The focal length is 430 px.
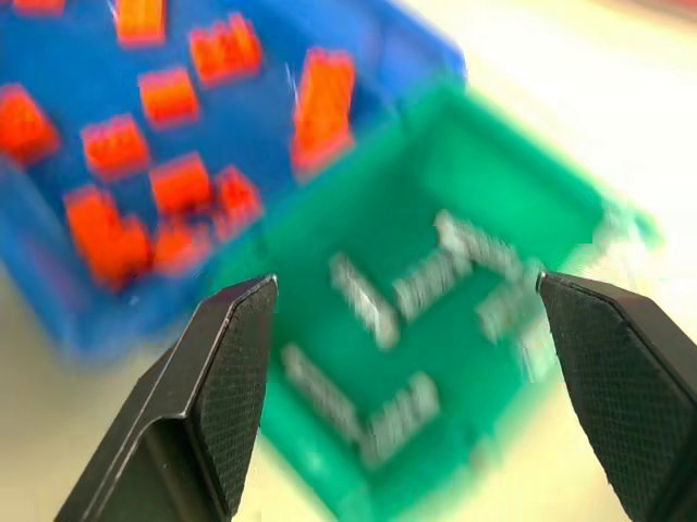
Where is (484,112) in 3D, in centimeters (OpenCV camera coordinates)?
(6.4, -6.8, 19.6)

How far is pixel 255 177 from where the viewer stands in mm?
254

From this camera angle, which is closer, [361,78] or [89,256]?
[89,256]

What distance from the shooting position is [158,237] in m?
0.234

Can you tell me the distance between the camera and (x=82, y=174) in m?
0.249

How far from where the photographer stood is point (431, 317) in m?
0.227

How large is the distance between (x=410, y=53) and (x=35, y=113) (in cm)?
22.4

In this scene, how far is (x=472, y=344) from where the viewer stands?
21.8 cm

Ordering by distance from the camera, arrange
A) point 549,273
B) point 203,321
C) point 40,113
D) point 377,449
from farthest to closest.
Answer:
point 40,113 → point 377,449 → point 549,273 → point 203,321

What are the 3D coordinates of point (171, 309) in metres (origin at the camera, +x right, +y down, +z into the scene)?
(-0.070, 0.020, 0.173)

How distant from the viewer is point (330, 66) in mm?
275

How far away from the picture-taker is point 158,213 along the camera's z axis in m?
0.241

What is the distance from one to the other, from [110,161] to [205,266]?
12.1 centimetres

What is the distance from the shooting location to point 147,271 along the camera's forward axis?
8.79 inches

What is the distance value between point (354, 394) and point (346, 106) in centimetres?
17.4

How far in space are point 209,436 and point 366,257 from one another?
179mm

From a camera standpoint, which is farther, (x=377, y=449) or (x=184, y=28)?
(x=184, y=28)

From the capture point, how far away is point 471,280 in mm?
234

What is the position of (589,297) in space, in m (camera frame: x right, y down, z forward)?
(0.046, 0.007, 0.080)

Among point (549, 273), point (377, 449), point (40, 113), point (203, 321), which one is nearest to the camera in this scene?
point (203, 321)

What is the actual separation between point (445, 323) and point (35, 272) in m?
0.190

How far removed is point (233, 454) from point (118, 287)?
0.182 metres

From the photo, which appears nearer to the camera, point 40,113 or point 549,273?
point 549,273
